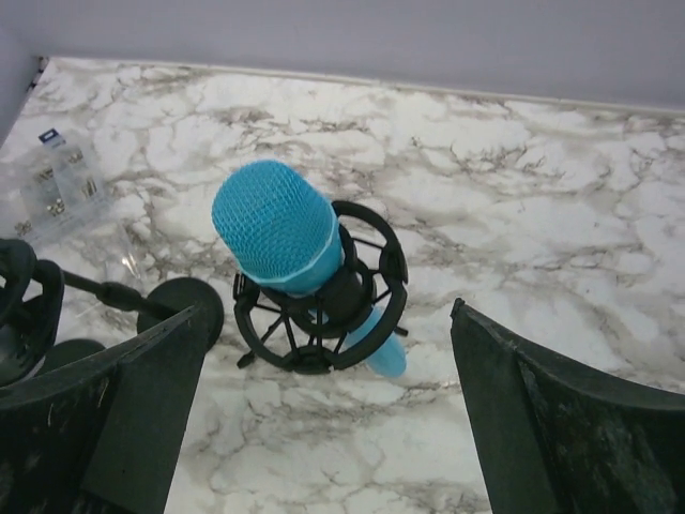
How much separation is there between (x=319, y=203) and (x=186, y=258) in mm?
429

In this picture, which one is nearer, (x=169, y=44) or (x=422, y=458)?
(x=422, y=458)

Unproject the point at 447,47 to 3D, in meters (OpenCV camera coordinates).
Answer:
(0.131, -0.271, 0.535)

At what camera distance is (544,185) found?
1.720 feet

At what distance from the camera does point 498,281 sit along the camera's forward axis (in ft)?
1.616

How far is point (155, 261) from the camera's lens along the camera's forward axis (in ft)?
1.839

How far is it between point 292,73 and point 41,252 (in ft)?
1.467

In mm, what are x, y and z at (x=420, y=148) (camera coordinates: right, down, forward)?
(101, -149, 565)

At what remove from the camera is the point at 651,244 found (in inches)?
18.99

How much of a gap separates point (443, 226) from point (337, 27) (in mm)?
294

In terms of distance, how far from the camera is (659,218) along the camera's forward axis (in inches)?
19.32

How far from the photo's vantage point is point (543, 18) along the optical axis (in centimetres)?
46.7

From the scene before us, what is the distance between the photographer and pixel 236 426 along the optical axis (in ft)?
1.567

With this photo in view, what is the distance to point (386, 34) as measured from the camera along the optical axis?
0.539m

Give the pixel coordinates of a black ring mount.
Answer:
(321, 311)

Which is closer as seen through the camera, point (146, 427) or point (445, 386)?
point (146, 427)

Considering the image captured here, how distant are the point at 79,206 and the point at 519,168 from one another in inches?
23.85

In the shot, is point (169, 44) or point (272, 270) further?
point (169, 44)

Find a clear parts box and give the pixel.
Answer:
(54, 187)
